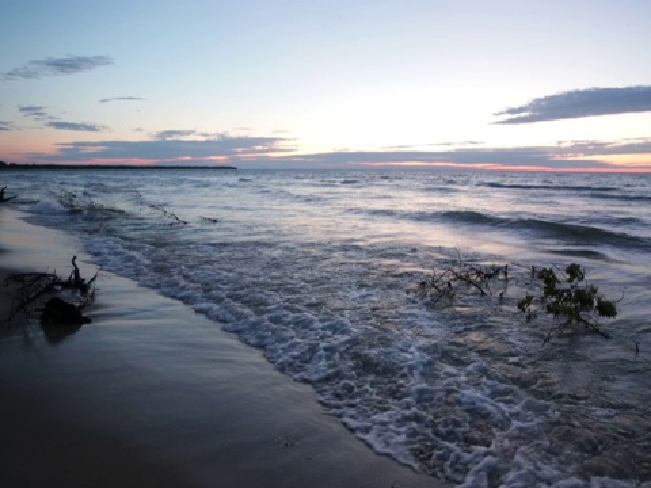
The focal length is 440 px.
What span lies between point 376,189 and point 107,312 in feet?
124

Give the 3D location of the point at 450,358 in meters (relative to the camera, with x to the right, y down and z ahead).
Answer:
(1.41, 1.28, 4.87)

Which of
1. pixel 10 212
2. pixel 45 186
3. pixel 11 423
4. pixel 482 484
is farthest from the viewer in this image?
pixel 45 186

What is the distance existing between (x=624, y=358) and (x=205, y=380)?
180 inches

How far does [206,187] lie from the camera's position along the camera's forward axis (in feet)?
141

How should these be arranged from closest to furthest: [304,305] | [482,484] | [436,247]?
1. [482,484]
2. [304,305]
3. [436,247]

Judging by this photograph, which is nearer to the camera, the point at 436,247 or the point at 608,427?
the point at 608,427

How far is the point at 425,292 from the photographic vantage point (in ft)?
24.2

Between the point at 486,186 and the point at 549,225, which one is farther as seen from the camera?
the point at 486,186

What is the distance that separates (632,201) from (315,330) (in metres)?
28.7

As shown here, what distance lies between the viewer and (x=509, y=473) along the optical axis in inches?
119

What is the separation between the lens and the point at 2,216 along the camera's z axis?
17940 mm

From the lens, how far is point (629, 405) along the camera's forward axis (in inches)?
151

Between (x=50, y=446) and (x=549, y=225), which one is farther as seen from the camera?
(x=549, y=225)

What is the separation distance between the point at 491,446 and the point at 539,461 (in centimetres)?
35

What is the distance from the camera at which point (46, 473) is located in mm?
2882

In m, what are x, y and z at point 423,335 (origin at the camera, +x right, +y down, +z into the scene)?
(1.25, 1.16, 5.55)

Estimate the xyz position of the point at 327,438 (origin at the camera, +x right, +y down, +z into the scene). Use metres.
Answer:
(0.02, 1.51, 3.47)

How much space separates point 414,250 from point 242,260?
4369 millimetres

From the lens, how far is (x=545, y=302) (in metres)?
6.77

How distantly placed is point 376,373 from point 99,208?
2029 centimetres

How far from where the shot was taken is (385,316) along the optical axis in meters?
6.30

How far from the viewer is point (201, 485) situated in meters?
2.86
